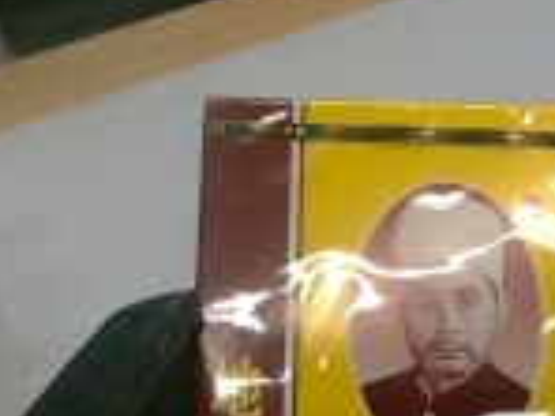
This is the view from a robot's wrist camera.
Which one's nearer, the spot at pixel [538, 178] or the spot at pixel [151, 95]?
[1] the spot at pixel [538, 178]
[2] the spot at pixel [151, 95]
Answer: [1] the spot at pixel [538, 178]
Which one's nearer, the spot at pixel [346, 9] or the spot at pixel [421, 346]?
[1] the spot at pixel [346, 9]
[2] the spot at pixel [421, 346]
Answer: [2] the spot at pixel [421, 346]
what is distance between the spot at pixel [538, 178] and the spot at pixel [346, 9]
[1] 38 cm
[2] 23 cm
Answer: [1] 38 cm
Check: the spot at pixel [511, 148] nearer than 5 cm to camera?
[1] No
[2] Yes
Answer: [1] No
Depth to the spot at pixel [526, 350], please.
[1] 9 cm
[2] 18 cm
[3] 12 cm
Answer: [1] 9 cm
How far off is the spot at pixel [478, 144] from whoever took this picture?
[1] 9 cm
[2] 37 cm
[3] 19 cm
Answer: [1] 9 cm
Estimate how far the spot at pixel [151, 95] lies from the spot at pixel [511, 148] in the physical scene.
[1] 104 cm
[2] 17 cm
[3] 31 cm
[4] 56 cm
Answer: [3] 31 cm
